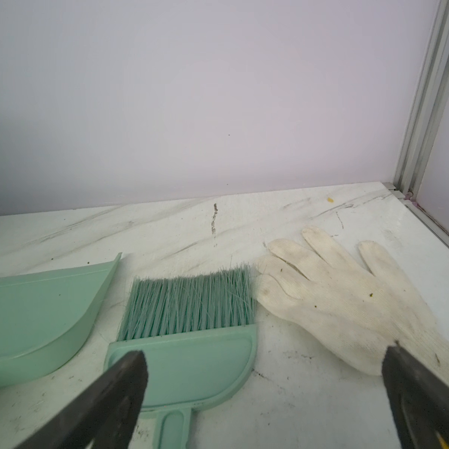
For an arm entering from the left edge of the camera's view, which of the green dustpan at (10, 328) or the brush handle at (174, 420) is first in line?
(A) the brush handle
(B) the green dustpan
B
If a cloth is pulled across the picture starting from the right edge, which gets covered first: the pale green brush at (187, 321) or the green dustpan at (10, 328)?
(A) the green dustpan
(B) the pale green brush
B
